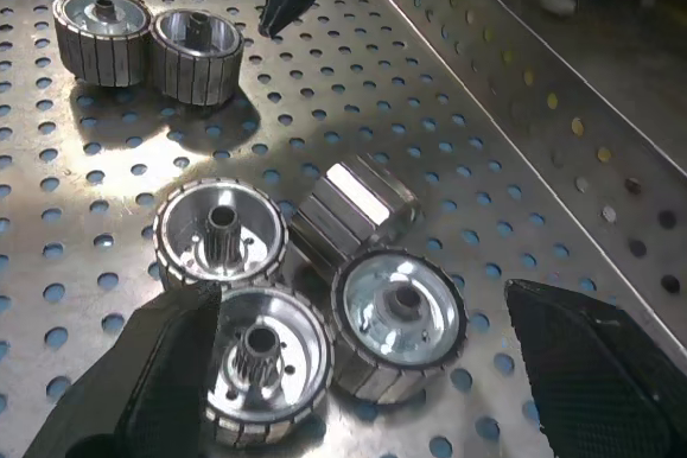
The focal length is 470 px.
Query: Would you say the metal roller at x=102, y=26 or the shiny silver roller at x=398, y=311 is farther from the camera?
Result: Farther: the metal roller
Query: How wide does the shiny silver roller at x=398, y=311 measure?
Result: About 36 millimetres, judging by the image.
Query: Estimate how far the metal roller at x=102, y=26 lies from the shiny silver roller at x=398, y=311 in the physical scene.
Result: They're about 161 millimetres apart.
